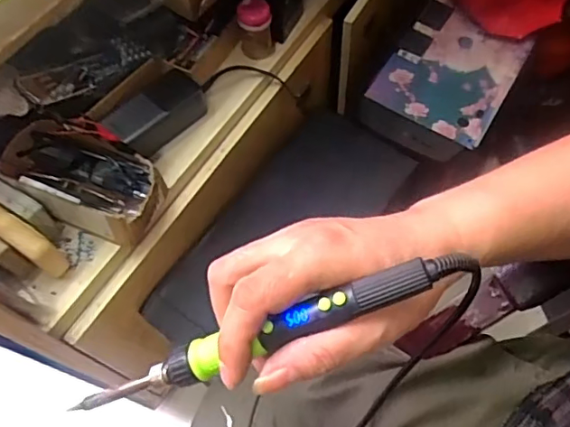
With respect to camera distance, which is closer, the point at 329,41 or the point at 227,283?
the point at 227,283

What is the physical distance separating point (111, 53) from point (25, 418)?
75.5 cm

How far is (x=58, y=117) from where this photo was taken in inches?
24.44

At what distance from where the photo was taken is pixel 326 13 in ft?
2.748

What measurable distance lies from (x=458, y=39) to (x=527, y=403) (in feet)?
2.233

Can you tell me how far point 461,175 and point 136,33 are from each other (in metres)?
0.508

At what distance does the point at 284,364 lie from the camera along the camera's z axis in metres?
0.272

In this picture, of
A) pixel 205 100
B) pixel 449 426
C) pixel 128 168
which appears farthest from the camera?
pixel 205 100

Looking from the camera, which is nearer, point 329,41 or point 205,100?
point 205,100

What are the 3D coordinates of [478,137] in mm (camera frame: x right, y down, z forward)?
(305, -120, 818)

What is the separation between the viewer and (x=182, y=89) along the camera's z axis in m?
0.695

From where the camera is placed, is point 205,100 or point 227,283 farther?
point 205,100

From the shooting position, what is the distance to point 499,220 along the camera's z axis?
1.055 ft

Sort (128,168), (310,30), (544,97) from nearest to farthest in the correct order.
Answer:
(128,168), (310,30), (544,97)

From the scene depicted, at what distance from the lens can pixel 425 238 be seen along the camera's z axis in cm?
30.8

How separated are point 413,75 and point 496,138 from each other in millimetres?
493

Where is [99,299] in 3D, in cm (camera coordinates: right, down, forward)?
(-21.2, 9.8, 64.3)

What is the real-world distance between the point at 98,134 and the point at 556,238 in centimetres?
46.9

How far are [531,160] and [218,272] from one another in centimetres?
23.1

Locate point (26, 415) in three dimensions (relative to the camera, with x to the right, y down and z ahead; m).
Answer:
(-0.484, 0.379, 1.076)

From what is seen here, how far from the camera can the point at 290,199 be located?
82.7cm

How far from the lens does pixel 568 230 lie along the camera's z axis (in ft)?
1.124

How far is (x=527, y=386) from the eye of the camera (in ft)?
1.460
